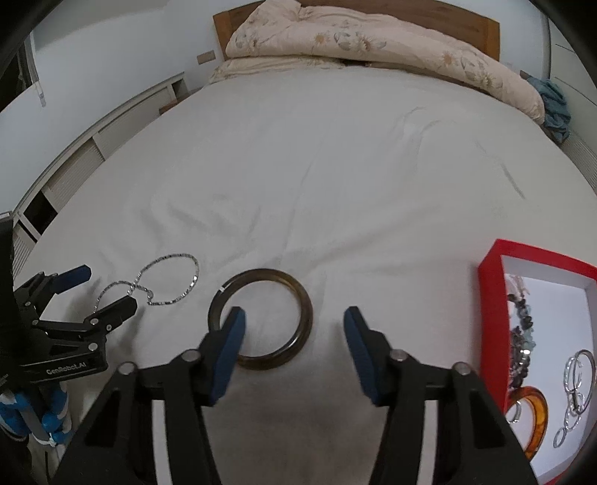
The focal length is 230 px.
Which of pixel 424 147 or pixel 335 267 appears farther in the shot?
pixel 424 147

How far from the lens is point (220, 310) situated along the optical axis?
6.35 inches

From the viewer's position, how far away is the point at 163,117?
27.02 inches

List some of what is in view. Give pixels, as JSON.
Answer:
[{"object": "red box", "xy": [493, 321]}, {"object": "brown bangle", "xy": [261, 317]}]

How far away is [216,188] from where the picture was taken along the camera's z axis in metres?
0.263

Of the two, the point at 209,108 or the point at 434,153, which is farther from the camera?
the point at 209,108

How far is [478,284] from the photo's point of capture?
0.142m

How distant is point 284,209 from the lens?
0.727 ft

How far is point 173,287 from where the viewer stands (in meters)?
0.184

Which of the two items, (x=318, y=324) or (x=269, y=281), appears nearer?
(x=318, y=324)

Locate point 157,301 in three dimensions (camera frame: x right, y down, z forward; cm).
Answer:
(-12.6, 4.7, 17.7)

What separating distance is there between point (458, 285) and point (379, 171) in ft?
0.512

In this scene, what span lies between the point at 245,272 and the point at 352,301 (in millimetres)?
86

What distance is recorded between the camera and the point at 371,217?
20.0 centimetres

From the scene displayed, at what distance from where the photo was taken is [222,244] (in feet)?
0.673

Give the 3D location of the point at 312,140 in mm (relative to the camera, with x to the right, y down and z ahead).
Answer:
(24, -159, 306)

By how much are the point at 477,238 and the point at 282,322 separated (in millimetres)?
192

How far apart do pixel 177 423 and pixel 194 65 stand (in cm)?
205.3
